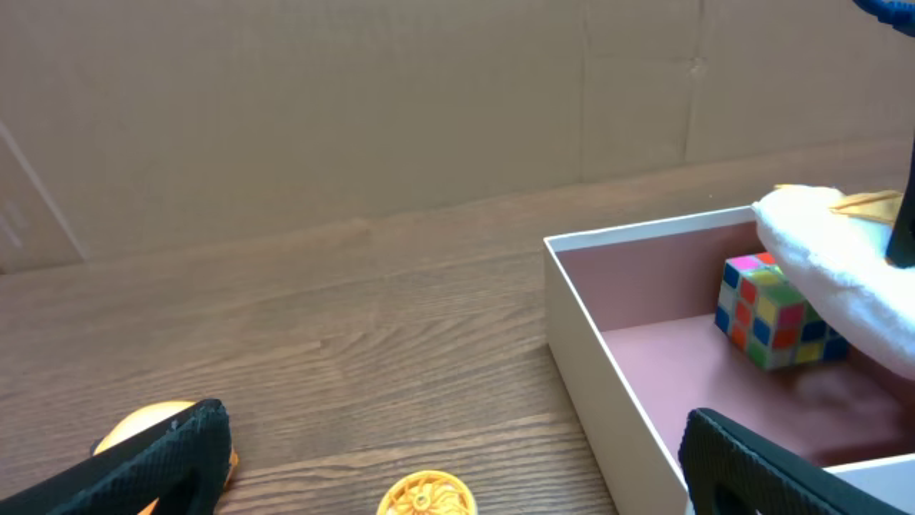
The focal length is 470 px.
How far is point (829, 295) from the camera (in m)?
0.211
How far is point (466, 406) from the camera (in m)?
0.317
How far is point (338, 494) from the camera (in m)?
0.271
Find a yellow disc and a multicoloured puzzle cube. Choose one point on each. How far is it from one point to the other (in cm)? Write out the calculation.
Yellow disc: at (431, 492), depth: about 23.9 cm
Multicoloured puzzle cube: at (767, 319), depth: about 29.4 cm
Offset in the image plane: about 22.6 cm
Depth offset = 29.4 - 23.9 = 5.5 cm
Distance = sqrt(offset in the image plane^2 + depth offset^2) = sqrt(22.6^2 + 5.5^2) = 23.3 cm
